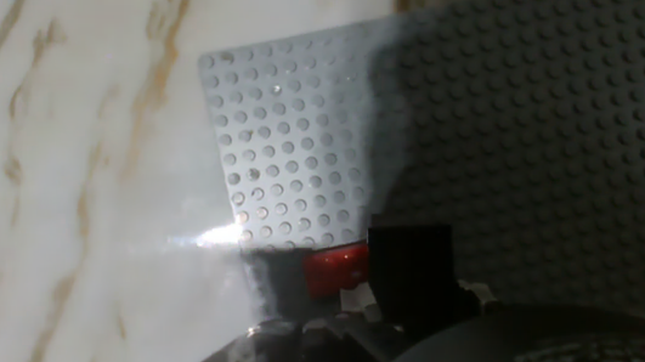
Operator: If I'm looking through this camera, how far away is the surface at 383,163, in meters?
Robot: 0.223
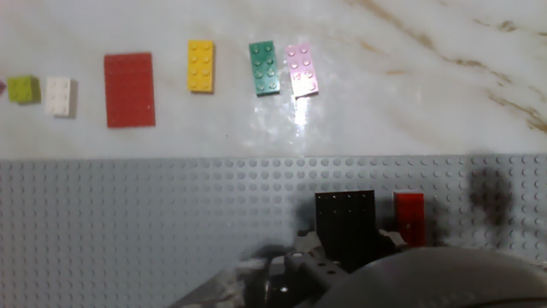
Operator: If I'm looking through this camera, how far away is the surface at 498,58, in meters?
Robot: 0.251
